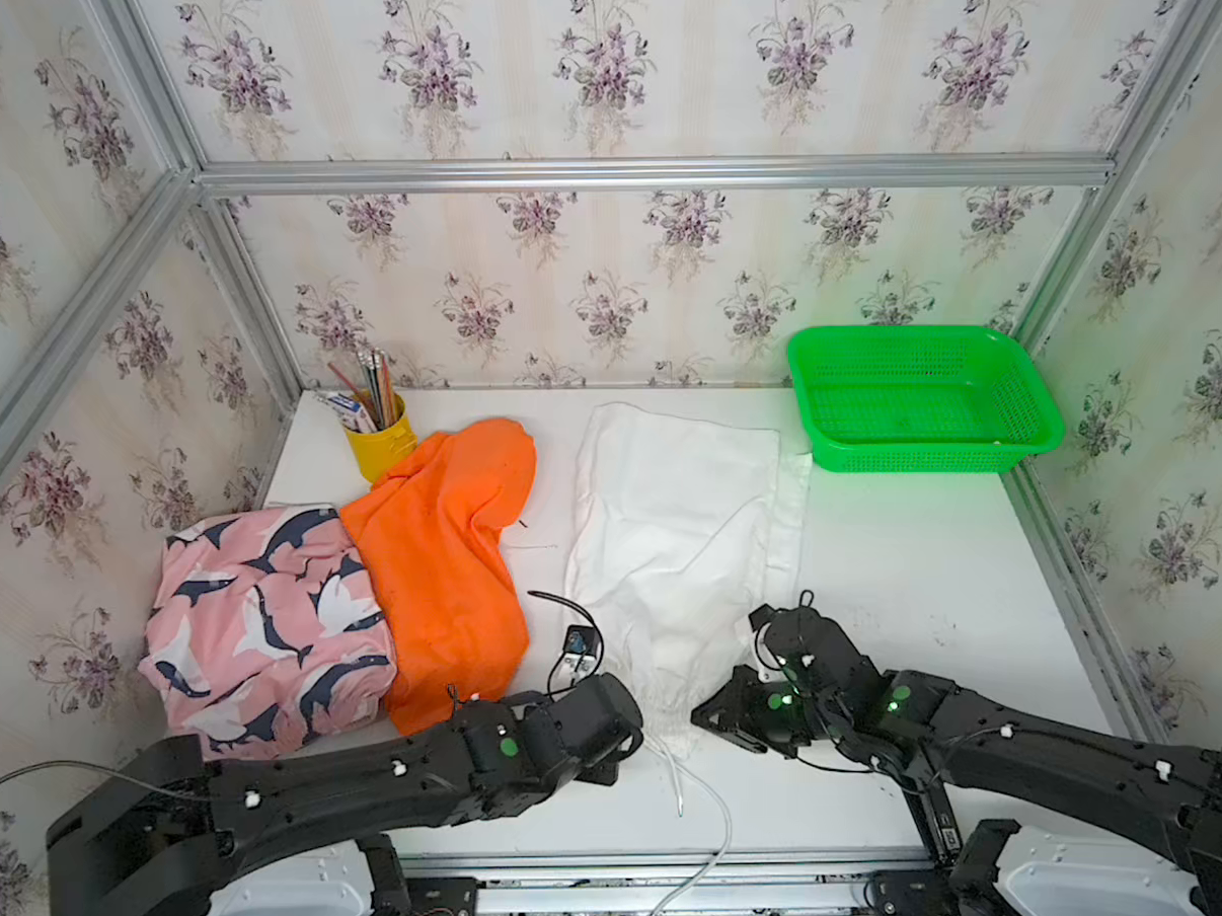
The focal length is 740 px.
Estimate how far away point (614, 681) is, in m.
0.662
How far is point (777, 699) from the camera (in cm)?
71.3
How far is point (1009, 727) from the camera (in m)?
0.543
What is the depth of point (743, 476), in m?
1.117
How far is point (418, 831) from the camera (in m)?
0.538
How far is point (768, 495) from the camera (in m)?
1.083
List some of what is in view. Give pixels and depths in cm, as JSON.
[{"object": "yellow pencil cup", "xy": [378, 452], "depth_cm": 105.4}]
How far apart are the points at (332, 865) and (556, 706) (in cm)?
22.0
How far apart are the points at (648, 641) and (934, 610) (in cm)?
38.4
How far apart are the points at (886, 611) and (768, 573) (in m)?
0.159
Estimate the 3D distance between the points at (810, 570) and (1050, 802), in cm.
49.6
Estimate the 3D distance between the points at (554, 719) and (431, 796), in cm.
12.7
